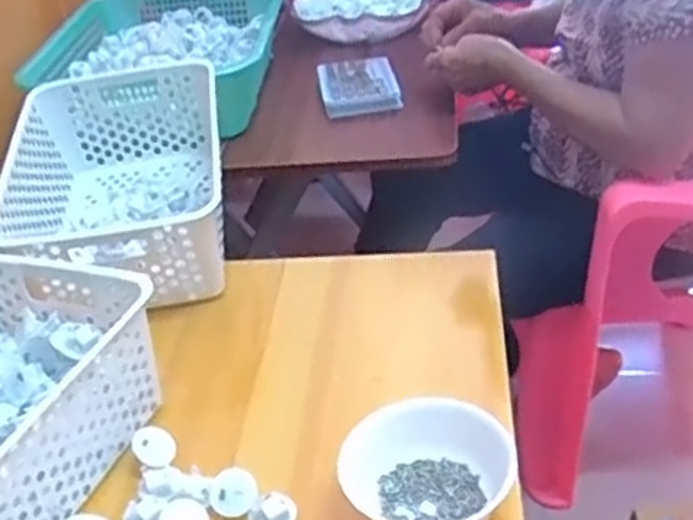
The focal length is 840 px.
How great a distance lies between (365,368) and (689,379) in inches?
30.56

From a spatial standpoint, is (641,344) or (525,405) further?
(641,344)

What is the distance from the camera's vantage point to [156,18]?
1286 mm

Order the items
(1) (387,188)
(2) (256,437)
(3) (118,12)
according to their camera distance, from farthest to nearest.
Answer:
(1) (387,188) → (3) (118,12) → (2) (256,437)

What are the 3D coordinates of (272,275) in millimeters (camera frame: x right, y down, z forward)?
(-75, 16, 859)

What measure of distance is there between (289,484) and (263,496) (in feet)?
0.079

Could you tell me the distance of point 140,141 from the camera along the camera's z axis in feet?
3.340

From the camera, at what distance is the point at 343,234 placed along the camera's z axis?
1544 mm

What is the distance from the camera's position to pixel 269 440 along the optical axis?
0.649 m

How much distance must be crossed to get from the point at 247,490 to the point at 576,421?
25.64 inches

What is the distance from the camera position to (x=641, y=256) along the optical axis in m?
0.977

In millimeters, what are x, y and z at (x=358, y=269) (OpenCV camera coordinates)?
(12, 9, 825)

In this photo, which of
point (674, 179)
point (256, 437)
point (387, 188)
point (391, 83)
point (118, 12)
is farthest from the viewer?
point (387, 188)

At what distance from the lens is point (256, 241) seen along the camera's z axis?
1168 millimetres

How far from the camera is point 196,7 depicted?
4.240ft

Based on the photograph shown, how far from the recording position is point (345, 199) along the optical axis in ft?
4.995

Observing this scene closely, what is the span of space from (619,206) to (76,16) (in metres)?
0.805

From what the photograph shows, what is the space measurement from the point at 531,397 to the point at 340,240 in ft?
1.732

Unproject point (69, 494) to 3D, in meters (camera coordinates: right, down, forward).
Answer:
(-0.193, 0.164, 0.591)

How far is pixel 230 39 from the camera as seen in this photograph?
4.142 feet

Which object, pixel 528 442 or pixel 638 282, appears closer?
pixel 638 282

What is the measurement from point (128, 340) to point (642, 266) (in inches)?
24.87

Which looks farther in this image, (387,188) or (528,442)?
(387,188)
